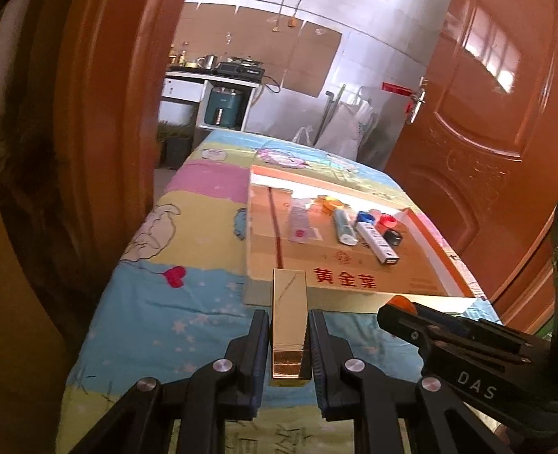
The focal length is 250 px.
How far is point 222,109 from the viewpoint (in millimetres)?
1619

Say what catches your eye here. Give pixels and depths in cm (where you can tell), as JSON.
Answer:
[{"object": "long gold box", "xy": [289, 322], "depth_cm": 11.4}, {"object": "cardboard tray", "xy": [349, 283]}]

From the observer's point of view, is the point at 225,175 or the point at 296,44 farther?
the point at 296,44

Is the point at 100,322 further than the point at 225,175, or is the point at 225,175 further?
the point at 225,175

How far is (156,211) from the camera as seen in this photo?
0.265 metres

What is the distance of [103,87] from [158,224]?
156mm

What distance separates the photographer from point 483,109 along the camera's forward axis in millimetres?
574

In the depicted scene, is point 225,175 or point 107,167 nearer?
point 107,167

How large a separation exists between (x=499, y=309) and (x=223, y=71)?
5.911 feet

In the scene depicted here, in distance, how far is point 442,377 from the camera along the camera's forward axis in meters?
0.078

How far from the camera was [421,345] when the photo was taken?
11.7cm

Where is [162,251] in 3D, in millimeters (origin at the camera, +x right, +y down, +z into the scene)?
(-111, 21, 221)

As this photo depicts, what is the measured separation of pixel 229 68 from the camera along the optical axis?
4.491 ft

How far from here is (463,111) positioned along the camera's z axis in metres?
0.673

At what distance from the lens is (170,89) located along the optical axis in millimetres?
1396

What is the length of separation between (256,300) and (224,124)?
1.723 meters

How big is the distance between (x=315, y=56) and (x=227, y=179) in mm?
1978

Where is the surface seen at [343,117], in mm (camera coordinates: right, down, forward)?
(413, -736, 1522)
